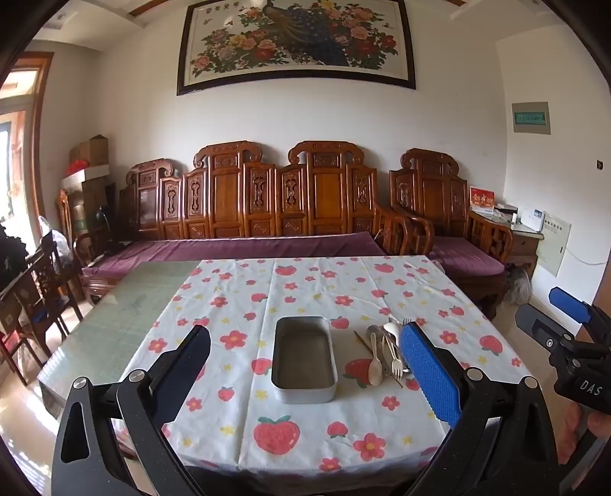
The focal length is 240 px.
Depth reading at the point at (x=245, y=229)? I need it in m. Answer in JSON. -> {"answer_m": 1.59}
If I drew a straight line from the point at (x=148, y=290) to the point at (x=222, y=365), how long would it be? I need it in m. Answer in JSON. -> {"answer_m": 0.50}
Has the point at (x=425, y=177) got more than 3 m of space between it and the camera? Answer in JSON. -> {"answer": false}
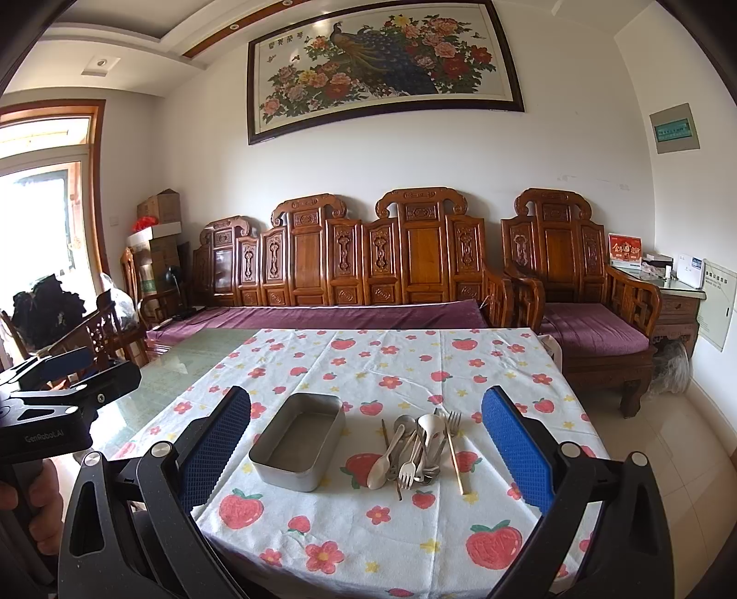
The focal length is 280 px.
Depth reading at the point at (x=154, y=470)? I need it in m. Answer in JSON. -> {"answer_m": 0.05}
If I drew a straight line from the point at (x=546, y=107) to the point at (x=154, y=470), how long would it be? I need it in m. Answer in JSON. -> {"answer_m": 2.02}
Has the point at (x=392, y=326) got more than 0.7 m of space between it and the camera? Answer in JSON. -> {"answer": true}
